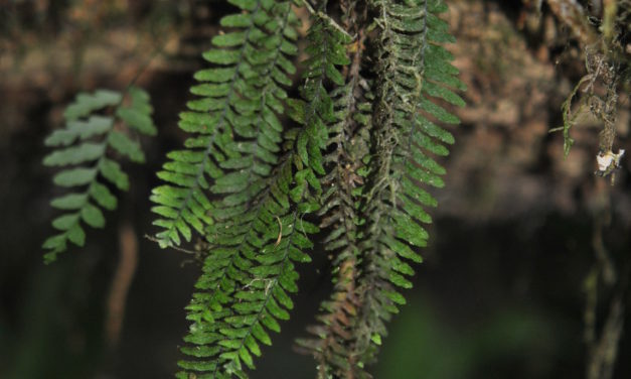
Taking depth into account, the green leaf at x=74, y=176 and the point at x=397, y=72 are four inches apart.
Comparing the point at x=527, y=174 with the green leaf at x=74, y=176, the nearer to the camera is the green leaf at x=74, y=176.
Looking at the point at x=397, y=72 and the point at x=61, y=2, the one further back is the point at x=61, y=2.
